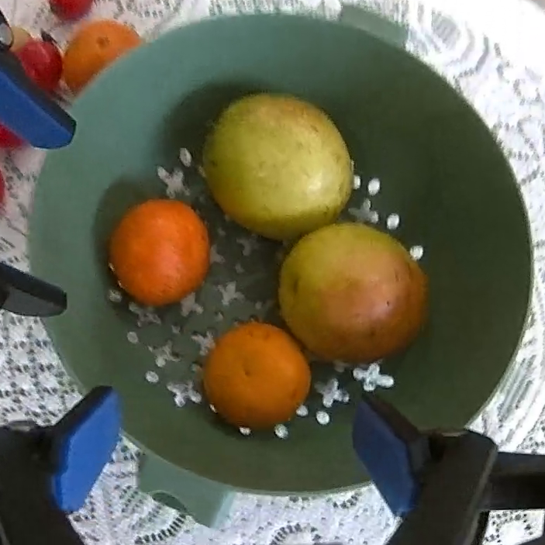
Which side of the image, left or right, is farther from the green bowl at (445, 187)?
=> left
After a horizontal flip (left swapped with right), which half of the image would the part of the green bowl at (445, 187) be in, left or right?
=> left
